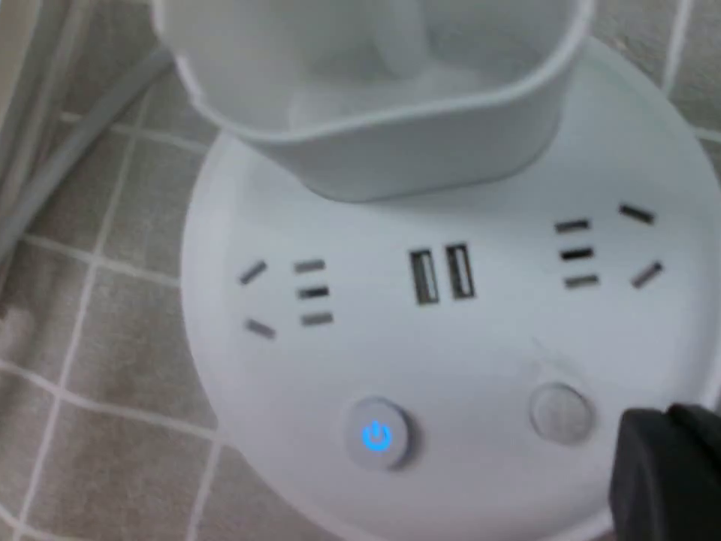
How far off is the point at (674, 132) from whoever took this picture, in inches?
6.0 in or so.

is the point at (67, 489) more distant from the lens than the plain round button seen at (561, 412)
Yep.

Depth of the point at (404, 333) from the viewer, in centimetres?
I'd say 15.8 cm.

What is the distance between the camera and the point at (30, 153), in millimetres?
Roughly 207 mm from the viewpoint.

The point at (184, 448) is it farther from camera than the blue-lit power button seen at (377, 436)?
Yep.

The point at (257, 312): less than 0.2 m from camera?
Yep.

